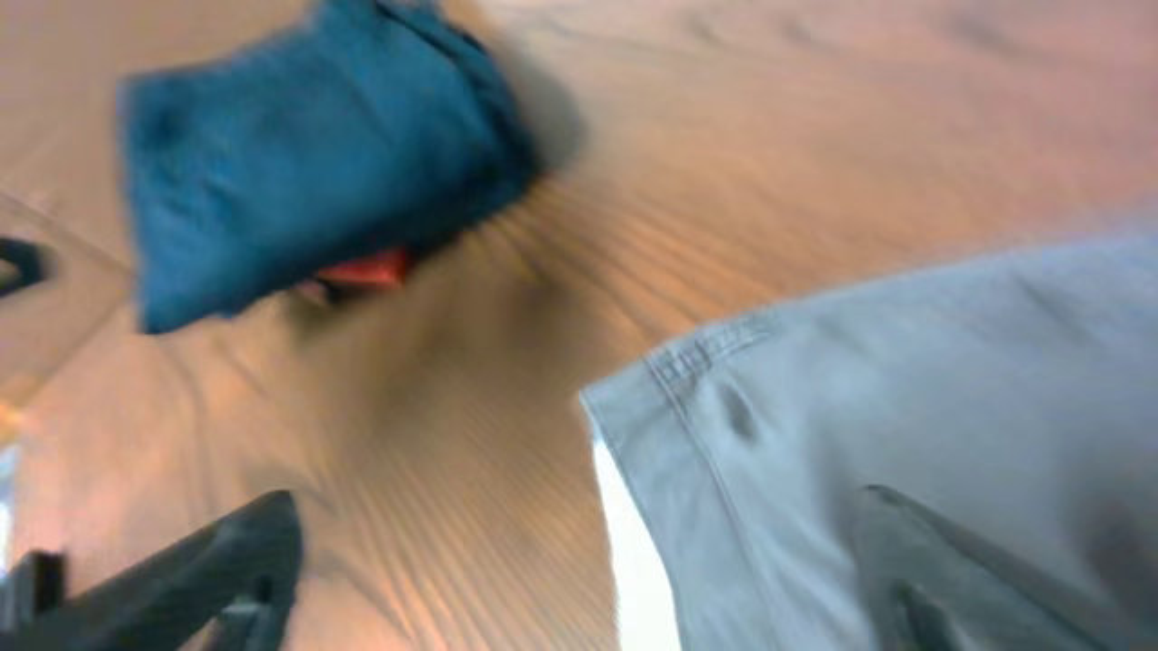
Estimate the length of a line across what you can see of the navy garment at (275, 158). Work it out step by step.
True span ≈ 26.3 cm
Edge pixels: (130, 211), (501, 76)
Span in the image = sqrt((501 - 130)^2 + (211 - 76)^2) = 395 px
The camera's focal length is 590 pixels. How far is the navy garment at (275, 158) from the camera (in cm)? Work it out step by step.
Distance from the camera = focal length * true span / span in the image = 590 * 26.3 / 395 = 39.3 cm
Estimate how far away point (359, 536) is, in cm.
31.9
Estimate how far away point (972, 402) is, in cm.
21.0
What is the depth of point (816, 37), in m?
0.367
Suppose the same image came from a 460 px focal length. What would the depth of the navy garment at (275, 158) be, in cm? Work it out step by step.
Distance from the camera = focal length * true span / span in the image = 460 * 26.3 / 395 = 30.6 cm
